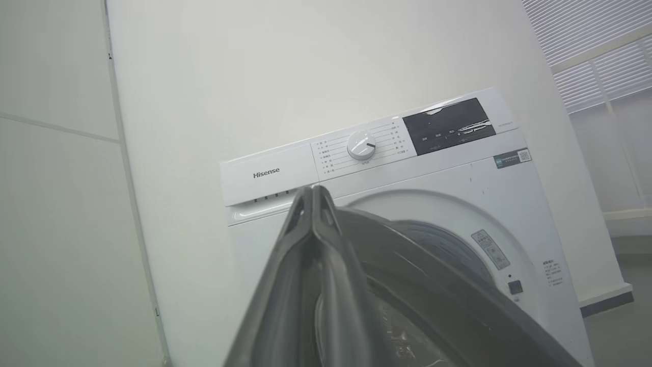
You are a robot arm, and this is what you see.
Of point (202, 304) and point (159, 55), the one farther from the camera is point (159, 55).
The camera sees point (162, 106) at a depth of 1.230 meters.
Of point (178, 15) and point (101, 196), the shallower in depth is point (101, 196).
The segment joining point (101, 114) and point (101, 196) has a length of 0.401 meters.
